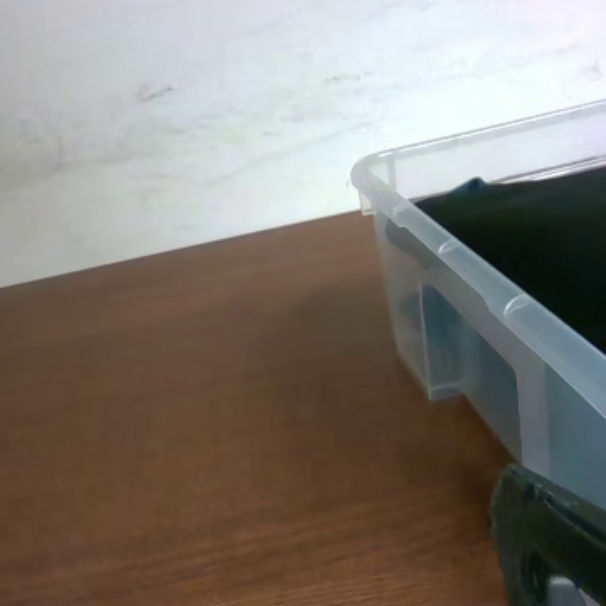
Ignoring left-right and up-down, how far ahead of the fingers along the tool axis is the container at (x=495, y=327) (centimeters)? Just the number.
10.6
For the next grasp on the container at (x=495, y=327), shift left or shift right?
right
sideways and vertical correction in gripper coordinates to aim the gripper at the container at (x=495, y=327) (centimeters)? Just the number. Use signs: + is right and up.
9.9, -2.4
